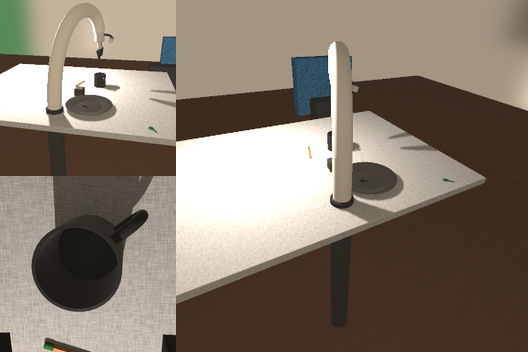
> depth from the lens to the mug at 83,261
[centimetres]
31.0cm.
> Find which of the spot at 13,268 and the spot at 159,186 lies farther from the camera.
Probably the spot at 13,268.
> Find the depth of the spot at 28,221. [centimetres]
Somewhere near 31.1cm.
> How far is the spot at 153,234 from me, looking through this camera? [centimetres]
The camera is 29.5cm from the spot at 153,234.
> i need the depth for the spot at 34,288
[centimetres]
Somewhere near 33.2cm.
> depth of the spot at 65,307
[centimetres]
Its depth is about 24.0cm.
